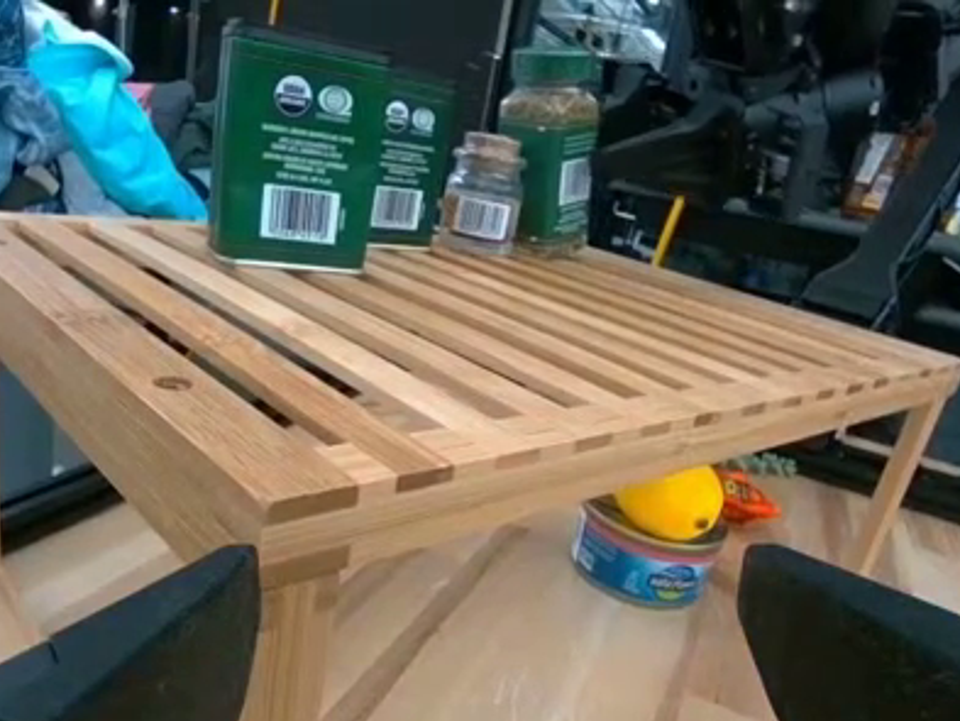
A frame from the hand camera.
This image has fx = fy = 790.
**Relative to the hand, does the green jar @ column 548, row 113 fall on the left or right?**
right

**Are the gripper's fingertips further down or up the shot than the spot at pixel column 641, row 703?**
up

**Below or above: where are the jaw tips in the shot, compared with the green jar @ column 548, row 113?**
below

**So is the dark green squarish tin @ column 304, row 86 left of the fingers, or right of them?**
left

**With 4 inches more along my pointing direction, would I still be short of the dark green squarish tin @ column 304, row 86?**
yes

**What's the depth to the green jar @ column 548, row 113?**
16.8 inches

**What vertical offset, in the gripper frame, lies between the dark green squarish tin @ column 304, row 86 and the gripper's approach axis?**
up by 3.2 inches

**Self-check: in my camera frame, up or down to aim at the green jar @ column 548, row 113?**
up

